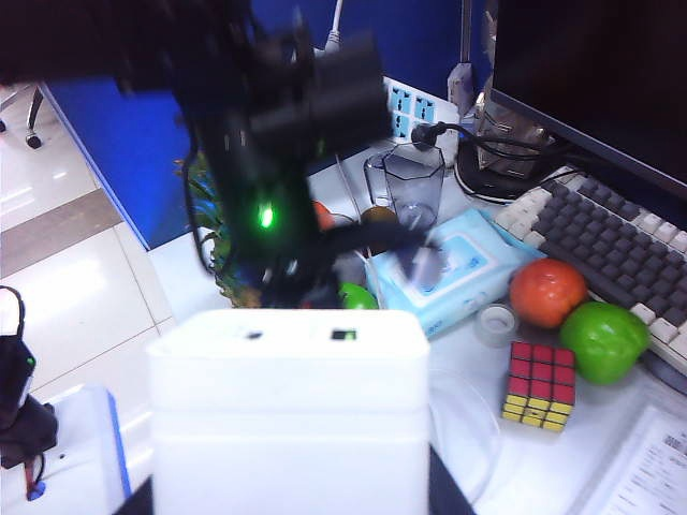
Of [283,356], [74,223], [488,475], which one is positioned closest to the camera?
[283,356]

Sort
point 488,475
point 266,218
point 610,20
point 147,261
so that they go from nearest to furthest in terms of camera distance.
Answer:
point 266,218, point 610,20, point 488,475, point 147,261

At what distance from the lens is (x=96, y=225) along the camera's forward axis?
196.1 centimetres

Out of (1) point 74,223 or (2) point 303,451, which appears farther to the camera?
(1) point 74,223

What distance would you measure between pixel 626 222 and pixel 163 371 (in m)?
0.609

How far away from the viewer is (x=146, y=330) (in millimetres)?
1563

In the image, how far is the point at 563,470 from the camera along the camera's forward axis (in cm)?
44.8

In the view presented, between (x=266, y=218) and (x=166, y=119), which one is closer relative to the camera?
(x=266, y=218)

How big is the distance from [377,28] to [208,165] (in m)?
0.520

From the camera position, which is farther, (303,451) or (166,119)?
(166,119)

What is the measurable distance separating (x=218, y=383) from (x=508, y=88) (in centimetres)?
54.4

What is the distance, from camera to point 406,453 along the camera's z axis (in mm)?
72

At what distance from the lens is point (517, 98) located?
534 mm

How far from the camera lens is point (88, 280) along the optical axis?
1.761 m

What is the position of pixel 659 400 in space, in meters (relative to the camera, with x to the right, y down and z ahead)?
(0.300, 0.140, 0.473)

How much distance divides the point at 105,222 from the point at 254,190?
75.88 inches

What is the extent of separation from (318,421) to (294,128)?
21.1cm

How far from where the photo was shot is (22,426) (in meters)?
0.479

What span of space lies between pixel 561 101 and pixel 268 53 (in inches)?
13.70

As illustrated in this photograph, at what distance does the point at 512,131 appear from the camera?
62.9cm

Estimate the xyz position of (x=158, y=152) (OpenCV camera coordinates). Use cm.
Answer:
(-25.1, -13.5, 64.2)

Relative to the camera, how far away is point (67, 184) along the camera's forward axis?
2.184m

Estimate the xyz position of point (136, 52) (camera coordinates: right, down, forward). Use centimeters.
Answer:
(-9.6, -9.2, 22.2)
